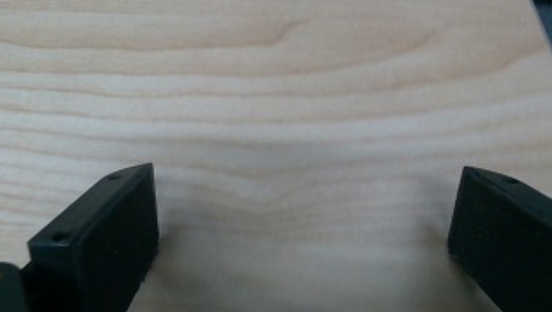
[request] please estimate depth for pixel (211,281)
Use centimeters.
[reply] ~9.6 cm.
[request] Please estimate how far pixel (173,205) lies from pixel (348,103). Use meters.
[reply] ~0.065 m.
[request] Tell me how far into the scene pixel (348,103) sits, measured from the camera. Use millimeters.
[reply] ~126 mm.
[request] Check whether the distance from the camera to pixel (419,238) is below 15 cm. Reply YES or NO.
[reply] YES.
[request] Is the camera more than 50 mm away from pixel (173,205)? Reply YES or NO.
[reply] YES.
